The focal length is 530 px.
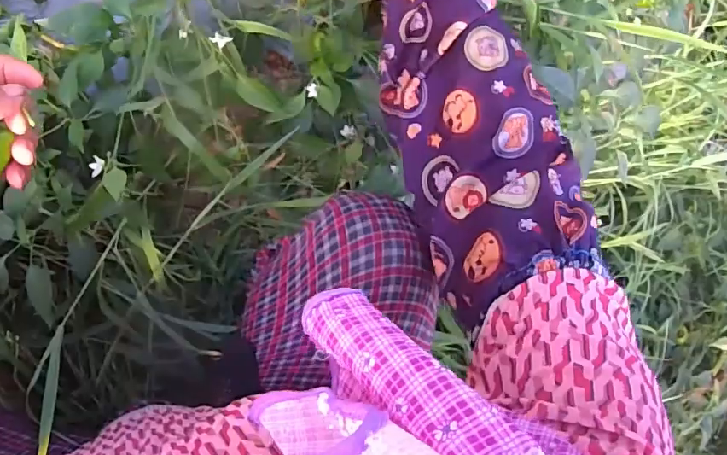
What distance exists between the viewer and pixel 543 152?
1.124 ft

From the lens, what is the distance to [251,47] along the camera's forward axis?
1.945 feet

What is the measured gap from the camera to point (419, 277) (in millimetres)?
368

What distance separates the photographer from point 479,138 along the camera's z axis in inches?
14.09

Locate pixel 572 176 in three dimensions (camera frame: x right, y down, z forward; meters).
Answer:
(0.148, -0.029, 0.343)

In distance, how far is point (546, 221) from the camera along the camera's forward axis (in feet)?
0.980

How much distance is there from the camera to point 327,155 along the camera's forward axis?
2.039 ft

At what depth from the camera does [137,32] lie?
1.340ft

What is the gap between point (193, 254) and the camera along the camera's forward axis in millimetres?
607

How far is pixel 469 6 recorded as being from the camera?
1.216 ft
